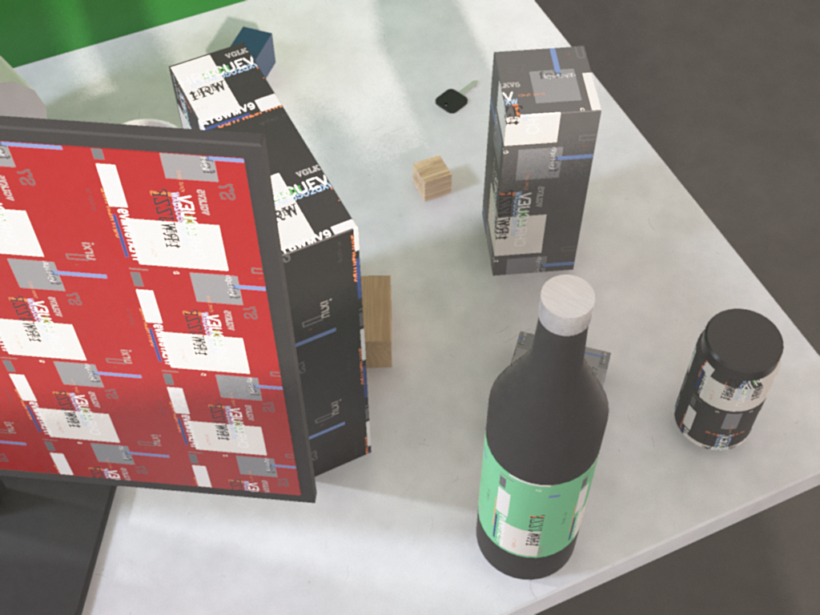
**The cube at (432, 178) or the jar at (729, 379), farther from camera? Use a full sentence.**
Comparing the cube at (432, 178) with the jar at (729, 379), the object at greater depth is the cube.

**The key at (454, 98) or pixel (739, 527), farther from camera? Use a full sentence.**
Comparing the key at (454, 98) with pixel (739, 527), the object at greater depth is pixel (739, 527).

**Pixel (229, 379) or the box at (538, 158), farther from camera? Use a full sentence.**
Comparing pixel (229, 379) with the box at (538, 158), the object at greater depth is the box at (538, 158).

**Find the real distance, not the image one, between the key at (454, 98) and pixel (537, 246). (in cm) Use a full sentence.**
The direct distance between the key at (454, 98) and pixel (537, 246) works out to 23.0 centimeters.

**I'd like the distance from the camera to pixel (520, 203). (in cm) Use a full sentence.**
Looking through the camera, pixel (520, 203) is about 95.8 centimeters away.

